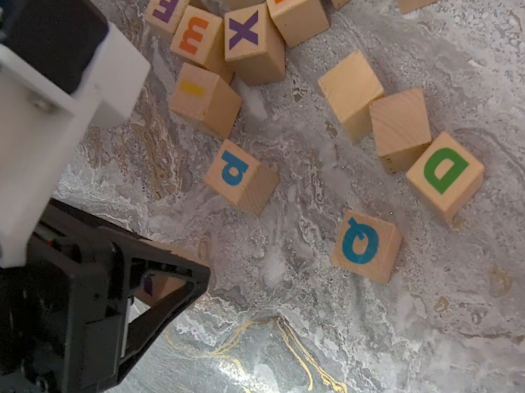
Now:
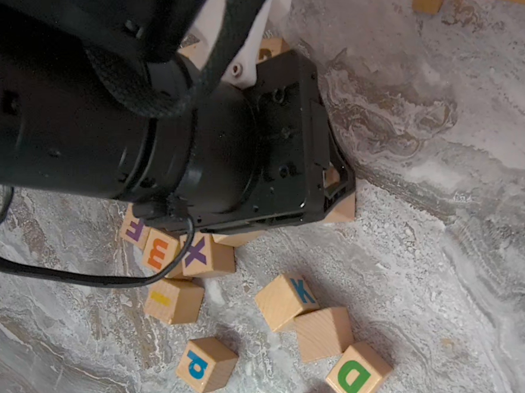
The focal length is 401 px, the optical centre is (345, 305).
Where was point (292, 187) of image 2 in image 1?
moved
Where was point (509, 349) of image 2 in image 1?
out of view
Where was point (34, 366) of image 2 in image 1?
hidden
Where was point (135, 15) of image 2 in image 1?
moved
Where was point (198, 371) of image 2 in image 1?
[235, 176]
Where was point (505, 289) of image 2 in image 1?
out of view
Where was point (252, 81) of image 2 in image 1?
out of view
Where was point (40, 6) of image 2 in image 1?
moved
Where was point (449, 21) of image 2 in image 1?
out of view
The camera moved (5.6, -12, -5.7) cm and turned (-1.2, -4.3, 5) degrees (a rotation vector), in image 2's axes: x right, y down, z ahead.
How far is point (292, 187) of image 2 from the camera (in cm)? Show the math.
In image 1: it moved, so can't triangulate
Estimated depth ≈ 18.1 cm
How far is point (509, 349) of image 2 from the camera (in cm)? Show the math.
In image 1: out of view, so can't triangulate
Estimated depth ≈ 25.6 cm
